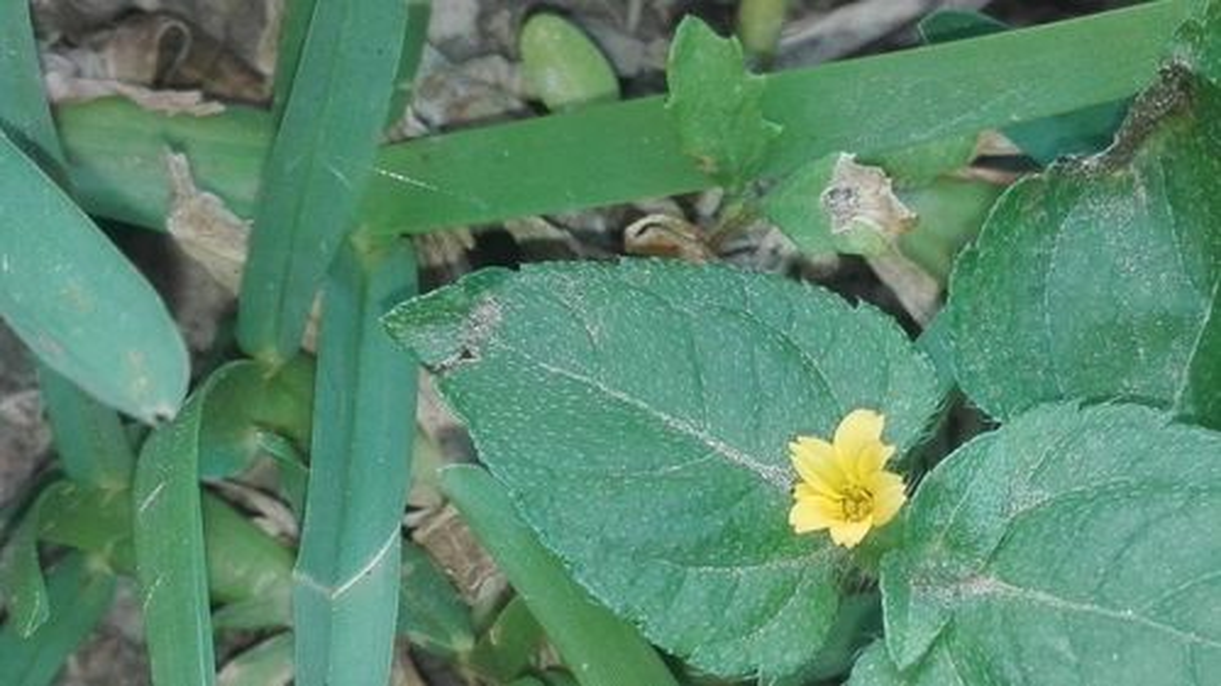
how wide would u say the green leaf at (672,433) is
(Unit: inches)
Approx. 1.0 in.
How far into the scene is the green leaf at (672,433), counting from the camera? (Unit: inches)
Approx. 8.4 in.
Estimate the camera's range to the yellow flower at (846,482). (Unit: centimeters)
Approx. 21.1 cm.
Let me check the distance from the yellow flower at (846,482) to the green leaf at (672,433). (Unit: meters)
Approx. 0.013 m.
